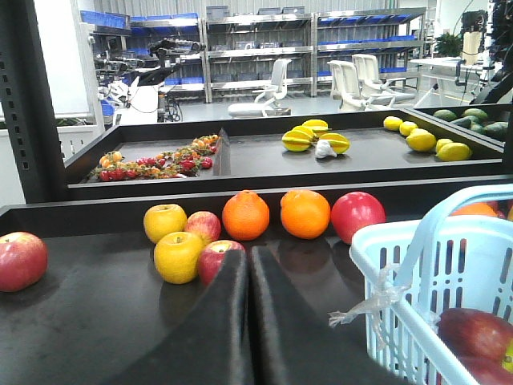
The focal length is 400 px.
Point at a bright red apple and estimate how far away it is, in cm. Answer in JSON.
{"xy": [24, 253], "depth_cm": 60.4}
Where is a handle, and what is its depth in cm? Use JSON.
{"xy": [428, 228], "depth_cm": 30.2}
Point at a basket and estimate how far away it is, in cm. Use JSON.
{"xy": [463, 250], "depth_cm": 48.0}
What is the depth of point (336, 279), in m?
0.62
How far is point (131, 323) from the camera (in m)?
0.54
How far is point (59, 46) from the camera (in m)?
1.34
